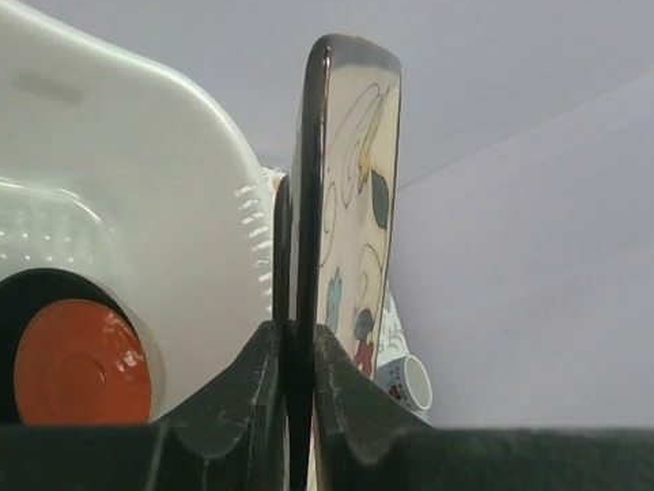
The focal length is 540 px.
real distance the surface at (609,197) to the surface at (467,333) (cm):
29.4
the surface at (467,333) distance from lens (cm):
87.9
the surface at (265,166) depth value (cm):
73.7
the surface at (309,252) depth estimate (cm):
12.7
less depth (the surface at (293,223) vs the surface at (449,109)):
surface at (293,223)
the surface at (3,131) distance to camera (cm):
35.4
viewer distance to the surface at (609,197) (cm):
79.5
